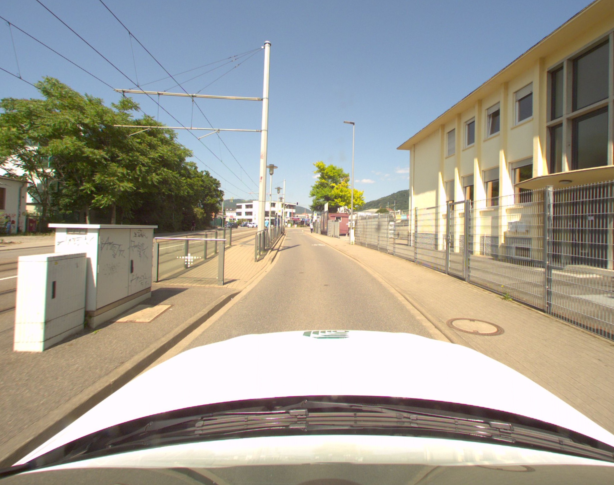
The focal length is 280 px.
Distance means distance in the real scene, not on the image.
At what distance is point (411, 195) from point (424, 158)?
9.43ft

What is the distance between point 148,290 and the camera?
5.34 metres

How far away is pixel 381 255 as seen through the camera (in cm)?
1318

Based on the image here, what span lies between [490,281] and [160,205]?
3479 centimetres

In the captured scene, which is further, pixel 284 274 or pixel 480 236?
pixel 480 236

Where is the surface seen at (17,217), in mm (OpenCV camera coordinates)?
(-22685, -2050, 23514)

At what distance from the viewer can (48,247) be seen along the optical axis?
53.6 ft

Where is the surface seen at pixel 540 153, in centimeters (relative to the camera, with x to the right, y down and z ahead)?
(805, -300, 912)

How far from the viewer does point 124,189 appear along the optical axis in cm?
2245

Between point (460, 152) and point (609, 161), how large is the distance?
7.15m

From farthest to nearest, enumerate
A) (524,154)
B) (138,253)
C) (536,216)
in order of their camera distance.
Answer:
(524,154) → (536,216) → (138,253)

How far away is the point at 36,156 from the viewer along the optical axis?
80.2ft

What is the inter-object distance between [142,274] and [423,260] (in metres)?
8.35

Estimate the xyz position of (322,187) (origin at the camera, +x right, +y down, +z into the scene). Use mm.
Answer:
(3144, -10365, 53079)

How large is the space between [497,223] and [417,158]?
884 centimetres

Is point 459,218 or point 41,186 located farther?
point 41,186

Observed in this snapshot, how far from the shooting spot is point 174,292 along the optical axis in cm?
594

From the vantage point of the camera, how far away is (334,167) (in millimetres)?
55766

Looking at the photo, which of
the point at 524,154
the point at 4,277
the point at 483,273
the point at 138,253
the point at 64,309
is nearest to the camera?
the point at 64,309

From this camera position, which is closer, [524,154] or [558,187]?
[558,187]

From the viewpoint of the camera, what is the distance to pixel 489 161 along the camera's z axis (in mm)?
11773

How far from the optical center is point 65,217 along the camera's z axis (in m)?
29.0

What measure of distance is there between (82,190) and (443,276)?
29812mm
